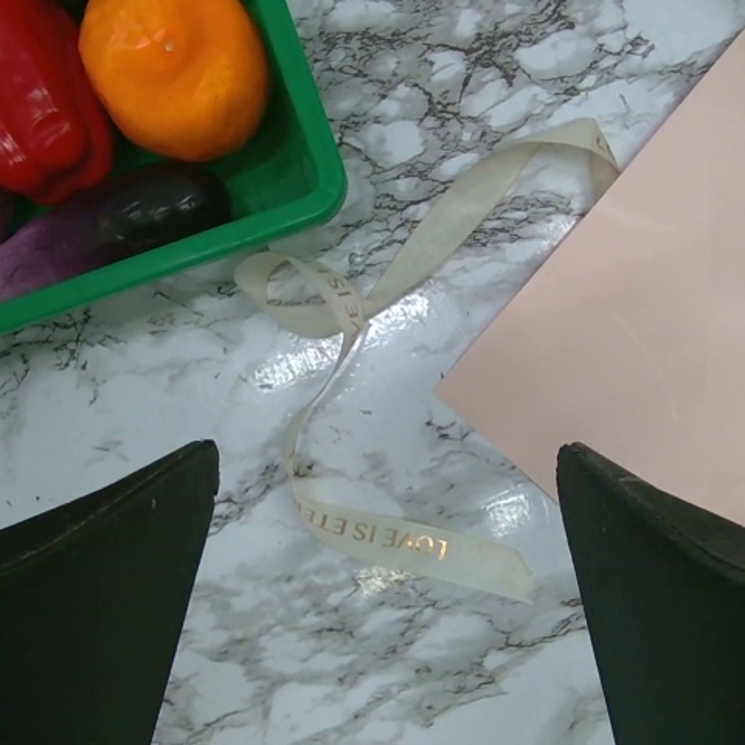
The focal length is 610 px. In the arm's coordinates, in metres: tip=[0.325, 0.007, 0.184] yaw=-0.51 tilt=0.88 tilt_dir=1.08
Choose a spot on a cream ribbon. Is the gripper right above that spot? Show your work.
Cream ribbon: pixel (485, 565)
Spot straight below the gripper: (408, 417)
Gap right in the image ≈ 0.040 m
Gap up in the image ≈ -0.078 m
Image right, in the arm's axes = (cos(yaw), sin(yaw)) = (cos(-0.51), sin(-0.51)) = (0.873, -0.488)
Image up, in the arm's axes = (-sin(yaw), cos(yaw)) = (0.488, 0.873)
Move = gap right · image right + gap up · image up = 0.040 · (0.873, -0.488) + (-0.078) · (0.488, 0.873) = (-0.003, -0.088) m
New position = tip + move = (0.325, 0.007) + (-0.003, -0.088) = (0.322, -0.081) m
Distance to move = √((-0.003)² + (-0.088)²) = 0.088 m
Lined up (within 0.02 m)? 0.088 ≥ 0.02, so no
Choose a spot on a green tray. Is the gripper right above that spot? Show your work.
Green tray: pixel (287, 185)
Spot straight below the gripper: (408, 417)
Gap right in the image ≈ -0.061 m
Gap up in the image ≈ 0.119 m
Image right, in the arm's axes = (cos(yaw), sin(yaw)) = (cos(-0.51), sin(-0.51)) = (0.873, -0.488)
Image up, in the arm's axes = (-sin(yaw), cos(yaw)) = (0.488, 0.873)
Move = gap right · image right + gap up · image up = -0.061 · (0.873, -0.488) + 0.119 · (0.488, 0.873) = (0.005, 0.134) m
New position = tip + move = (0.325, 0.007) + (0.005, 0.134) = (0.330, 0.141) m
Distance to move = √(0.005² + 0.134²) = 0.134 m
Lined up (within 0.02 m)? 0.134 ≥ 0.02, so no
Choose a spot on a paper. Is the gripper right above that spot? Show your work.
Paper: pixel (708, 332)
Spot straight below the gripper: (408, 417)
Gap right in the image ≈ 0.155 m
Gap up in the image ≈ 0.043 m
Image right, in the arm's axes = (cos(yaw), sin(yaw)) = (cos(-0.51), sin(-0.51)) = (0.873, -0.488)
Image up, in the arm's axes = (-sin(yaw), cos(yaw)) = (0.488, 0.873)
Move = gap right · image right + gap up · image up = 0.155 · (0.873, -0.488) + 0.043 · (0.488, 0.873) = (0.156, -0.038) m
New position = tip + move = (0.325, 0.007) + (0.156, -0.038) = (0.481, -0.031) m
Distance to move = √(0.156² + (-0.038)²) = 0.161 m
Lined up (within 0.02 m)? 0.161 ≥ 0.02, so no
